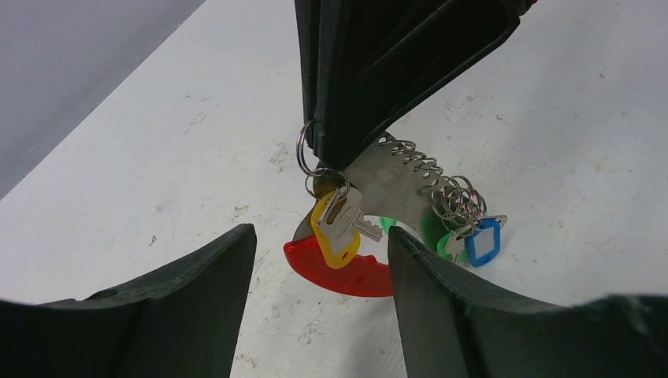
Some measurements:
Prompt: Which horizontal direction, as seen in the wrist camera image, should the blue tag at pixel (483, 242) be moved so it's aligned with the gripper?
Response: left

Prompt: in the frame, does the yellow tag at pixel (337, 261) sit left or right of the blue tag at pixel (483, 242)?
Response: left

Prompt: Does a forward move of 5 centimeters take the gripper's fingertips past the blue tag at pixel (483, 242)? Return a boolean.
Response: true

